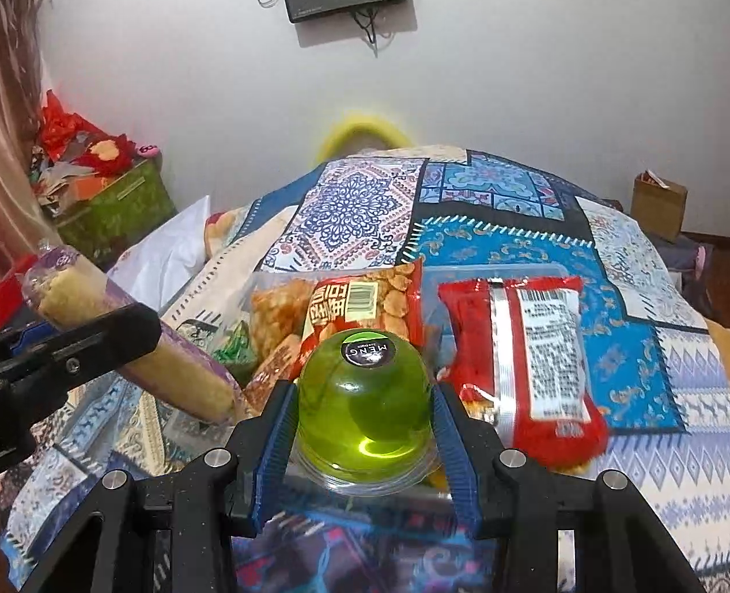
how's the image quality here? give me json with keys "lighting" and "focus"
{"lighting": "indoor, fairly even", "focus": "mostly clear, a bit soft"}
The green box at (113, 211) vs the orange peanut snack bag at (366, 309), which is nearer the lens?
the orange peanut snack bag
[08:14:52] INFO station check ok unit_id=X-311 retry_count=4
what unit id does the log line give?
X-311
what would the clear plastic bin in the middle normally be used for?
storing or holding things
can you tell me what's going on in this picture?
a black gripper is holding a green, jelly-like dome-shaped container over a clear plastic bin of packaged snacks on a patterned cloth, while another gripper at the left holds a long wrapped item.
